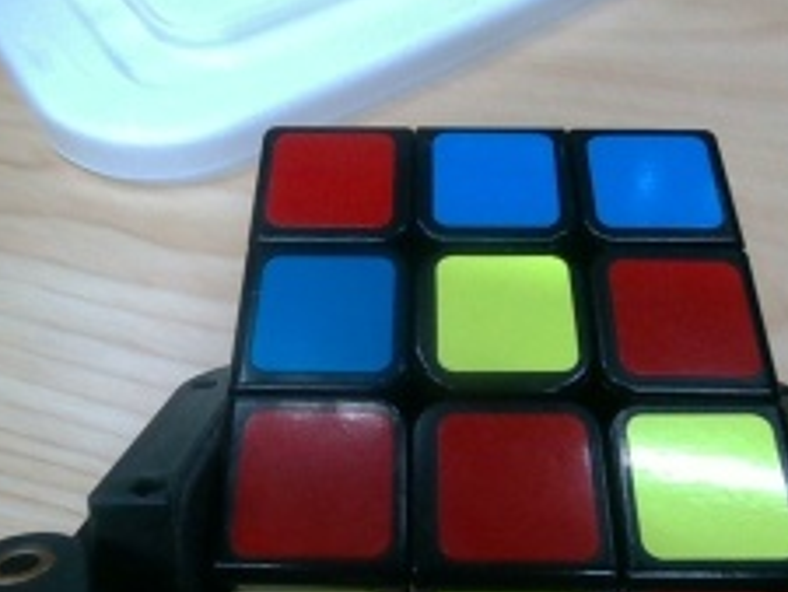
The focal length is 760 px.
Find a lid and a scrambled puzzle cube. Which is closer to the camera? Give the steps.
Lid: at (243, 36), depth ≈ 20.5 cm
Scrambled puzzle cube: at (506, 317), depth ≈ 7.7 cm
Depths: 7.7 < 20.5
Closer to the camera: scrambled puzzle cube
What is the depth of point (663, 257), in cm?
8.0
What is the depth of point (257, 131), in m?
0.19
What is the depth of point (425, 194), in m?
0.08
